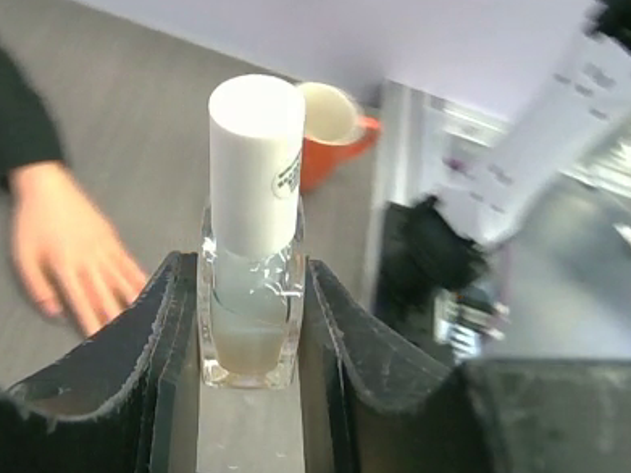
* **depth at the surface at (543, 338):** 28 in
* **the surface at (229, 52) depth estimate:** 32 in
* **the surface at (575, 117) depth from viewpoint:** 18 in
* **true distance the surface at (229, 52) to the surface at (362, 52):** 7 in
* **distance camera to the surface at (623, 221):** 34 in
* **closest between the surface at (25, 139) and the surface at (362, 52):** the surface at (25, 139)
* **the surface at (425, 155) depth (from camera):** 31 in
